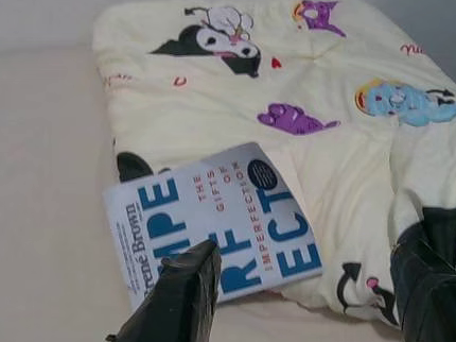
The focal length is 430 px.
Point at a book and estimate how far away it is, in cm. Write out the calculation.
Pixel: (215, 228)
Endpoints: (119, 255), (298, 204)
Span in pixels = √((298 − 119)² + (255 − 204)²) = 186 px
Real span ≈ 18.8 cm
Distance = focal length × real span ÷ span in pixels = 430 × 18.8 ÷ 186 = 43.5 cm
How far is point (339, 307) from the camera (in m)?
0.410
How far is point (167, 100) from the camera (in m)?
0.631
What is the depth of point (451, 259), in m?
0.367
